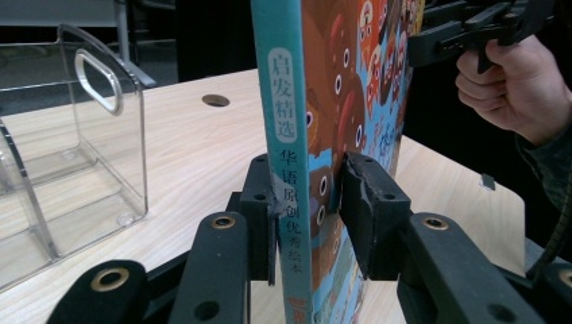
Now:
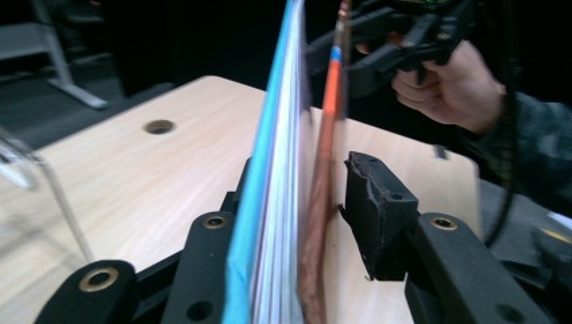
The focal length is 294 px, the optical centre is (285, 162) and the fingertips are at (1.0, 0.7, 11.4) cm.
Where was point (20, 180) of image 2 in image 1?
[105, 102]
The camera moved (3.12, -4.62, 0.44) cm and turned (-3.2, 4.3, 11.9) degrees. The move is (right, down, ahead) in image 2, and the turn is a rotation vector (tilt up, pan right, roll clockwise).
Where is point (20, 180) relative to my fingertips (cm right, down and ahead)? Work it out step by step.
Match in image 1: (105, 102)
Lens distortion: small
Corrected for the turn = (105, 102) rotated by (3.2, -4.3, -11.9) degrees = (60, 125)
Disparity in y = 125 - 180 = -55 px
Pixels from centre = 125 - 162 = -37 px
Depth = (focal length · move down - pixels from centre · move ahead) / disparity = (294 · (-4.62) - (-37) · 0.44) / (-55) = (-1358.28 - (-16.28)) / (-55) = -1342 / (-55) = 24.4 cm
Right of the camera ≈ -22.3 cm
Down from the camera ≈ 1.5 cm
Offset = (right, down, depth) - fingertips = (-22.3, 1.5, 24.4) - (1.0, 0.7, 11.4) = (-23.3, 0.8, 13.0) cm
Between the fingers? no
